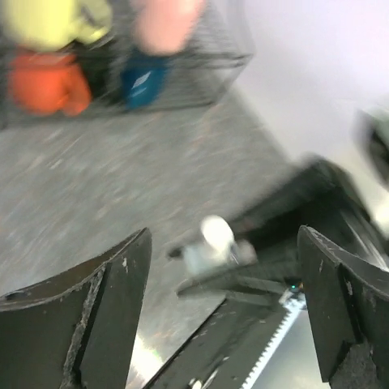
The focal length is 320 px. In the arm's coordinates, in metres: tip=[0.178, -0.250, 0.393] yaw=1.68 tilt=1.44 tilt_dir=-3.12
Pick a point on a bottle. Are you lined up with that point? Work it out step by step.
Bottle: pixel (212, 244)
Where the gripper would land if lowered vertically: (84, 332)
Gap right in the image ≈ 0.011 m
Gap up in the image ≈ 0.010 m
Image right, in the arm's axes = (cos(yaw), sin(yaw)) = (cos(1.68), sin(1.68)) = (-0.109, 0.994)
Image up, in the arm's axes = (-sin(yaw), cos(yaw)) = (-0.994, -0.109)
Move = gap right × image right + gap up × image up = 0.011 × (-0.109, 0.994) + 0.010 × (-0.994, -0.109) = (-0.011, 0.010) m
Target = tip + move = (0.178, -0.250) + (-0.011, 0.010) = (0.167, -0.240) m
Length of the move = √((-0.011)² + 0.010²) = 0.015 m
Lined up (within 0.02 m)? 0.015 < 0.02, so yes
